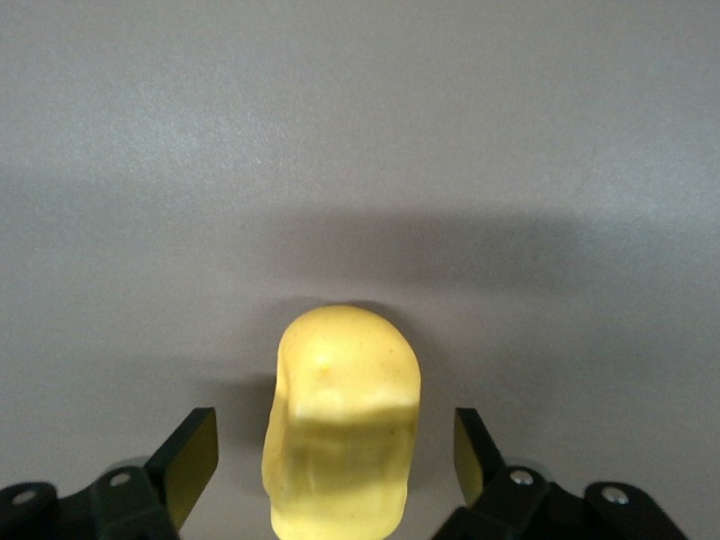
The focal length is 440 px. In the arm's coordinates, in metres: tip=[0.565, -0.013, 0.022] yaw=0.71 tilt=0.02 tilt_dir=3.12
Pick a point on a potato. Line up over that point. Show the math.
Potato: pixel (341, 422)
Spot straight below the gripper: (336, 439)
Offset right in the image: about 0.004 m
Offset up in the image: about 0.017 m
Image right, in the arm's axes = (cos(yaw), sin(yaw)) = (cos(0.71), sin(0.71)) = (0.758, 0.652)
Image up, in the arm's axes = (-sin(yaw), cos(yaw)) = (-0.652, 0.758)
Move = offset right * image right + offset up * image up = 0.004 * (0.758, 0.652) + 0.017 * (-0.652, 0.758) = (-0.008, 0.015) m
Goal = tip + move = (0.565, -0.013) + (-0.008, 0.015) = (0.557, 0.002) m
Distance to move = sqrt((-0.008)^2 + 0.015^2) = 0.017 m
Lined up already (within 0.02 m)? 0.017 < 0.02, so yes
